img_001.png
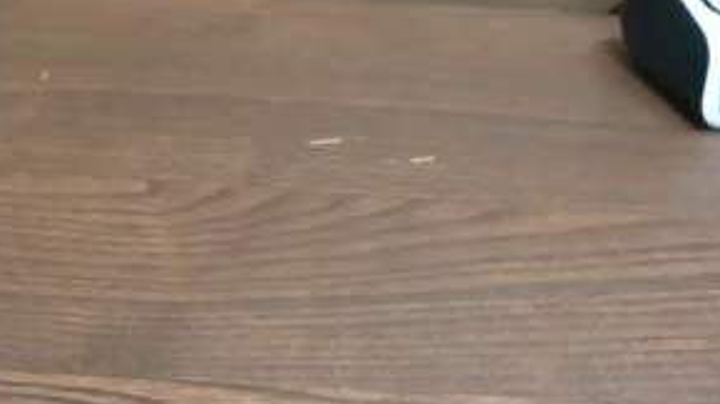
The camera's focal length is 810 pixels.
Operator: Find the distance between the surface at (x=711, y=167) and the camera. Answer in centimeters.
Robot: About 46.2 cm
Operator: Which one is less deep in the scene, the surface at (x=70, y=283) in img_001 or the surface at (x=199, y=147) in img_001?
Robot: The surface at (x=70, y=283) in img_001
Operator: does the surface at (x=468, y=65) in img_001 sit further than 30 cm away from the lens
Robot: Yes
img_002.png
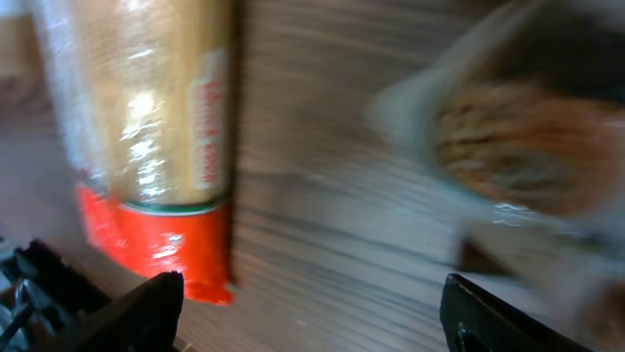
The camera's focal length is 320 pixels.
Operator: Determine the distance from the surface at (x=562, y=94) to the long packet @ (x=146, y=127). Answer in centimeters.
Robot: About 12.0 cm
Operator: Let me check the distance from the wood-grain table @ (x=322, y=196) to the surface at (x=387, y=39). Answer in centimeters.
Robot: About 5.8 cm
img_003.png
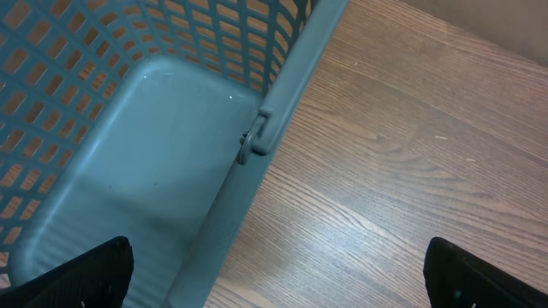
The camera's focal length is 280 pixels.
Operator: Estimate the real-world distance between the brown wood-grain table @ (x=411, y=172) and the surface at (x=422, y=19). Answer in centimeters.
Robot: About 28.3 cm
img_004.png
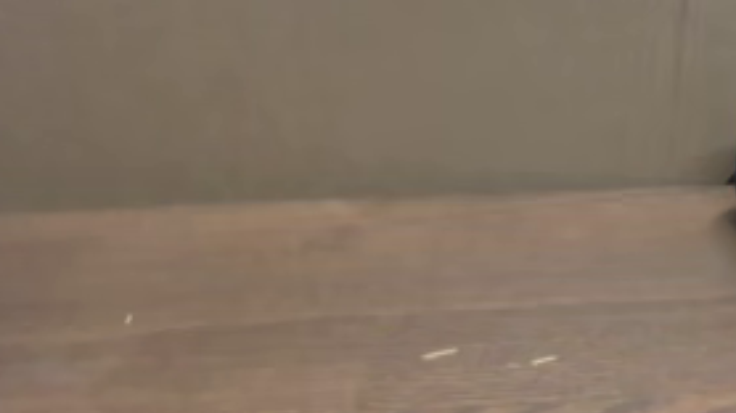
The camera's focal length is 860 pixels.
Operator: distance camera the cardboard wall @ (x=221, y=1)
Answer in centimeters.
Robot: About 61.3 cm
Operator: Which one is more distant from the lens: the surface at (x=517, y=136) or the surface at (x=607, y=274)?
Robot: The surface at (x=517, y=136)
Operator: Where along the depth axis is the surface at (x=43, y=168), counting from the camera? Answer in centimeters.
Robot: About 67.5 cm
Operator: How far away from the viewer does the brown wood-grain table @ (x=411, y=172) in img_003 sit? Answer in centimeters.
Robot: About 41.7 cm
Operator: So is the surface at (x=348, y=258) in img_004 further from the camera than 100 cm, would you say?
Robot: No
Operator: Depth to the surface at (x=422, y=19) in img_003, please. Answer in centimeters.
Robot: About 48.9 cm
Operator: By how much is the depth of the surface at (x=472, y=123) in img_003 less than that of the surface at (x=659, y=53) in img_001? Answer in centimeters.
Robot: 8.0 cm
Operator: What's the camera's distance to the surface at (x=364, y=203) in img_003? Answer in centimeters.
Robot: About 40.4 cm
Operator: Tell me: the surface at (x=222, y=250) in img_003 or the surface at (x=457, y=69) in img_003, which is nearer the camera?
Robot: The surface at (x=222, y=250) in img_003
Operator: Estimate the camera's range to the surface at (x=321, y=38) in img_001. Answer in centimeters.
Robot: About 55.2 cm
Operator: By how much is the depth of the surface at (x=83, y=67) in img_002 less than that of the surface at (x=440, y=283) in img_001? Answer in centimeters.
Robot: 26.3 cm
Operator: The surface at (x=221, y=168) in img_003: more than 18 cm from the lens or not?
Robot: Yes
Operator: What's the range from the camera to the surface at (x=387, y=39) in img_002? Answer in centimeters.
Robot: About 8.8 cm
